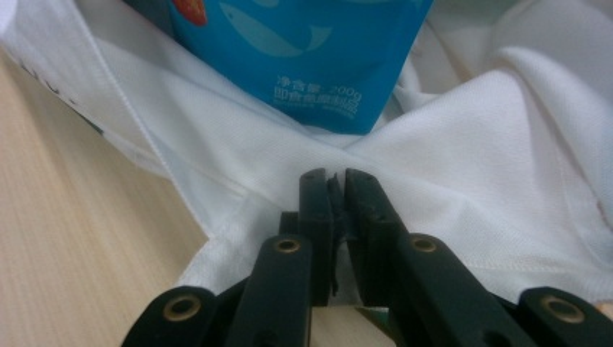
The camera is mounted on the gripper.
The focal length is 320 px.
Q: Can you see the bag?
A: yes
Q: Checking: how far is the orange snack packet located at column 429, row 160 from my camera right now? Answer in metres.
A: can't see any orange snack packet
